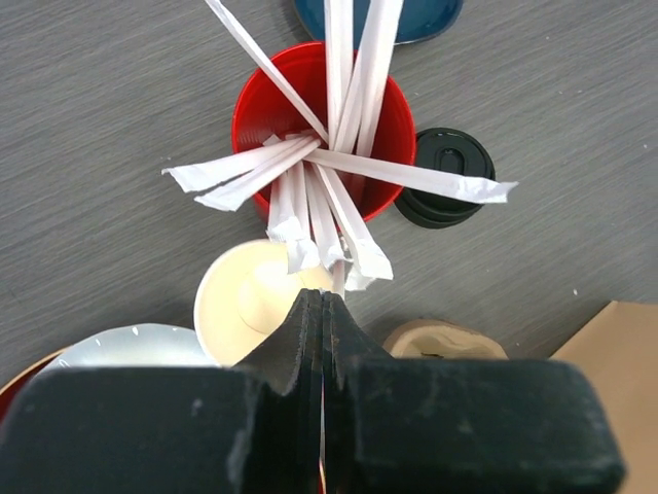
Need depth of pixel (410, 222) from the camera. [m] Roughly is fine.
0.39m

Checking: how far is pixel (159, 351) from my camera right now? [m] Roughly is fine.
0.32m

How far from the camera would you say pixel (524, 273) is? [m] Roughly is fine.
0.40m

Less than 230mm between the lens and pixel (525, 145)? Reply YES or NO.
NO

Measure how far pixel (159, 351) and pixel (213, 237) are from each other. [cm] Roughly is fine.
11cm

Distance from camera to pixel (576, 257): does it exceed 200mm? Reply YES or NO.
YES

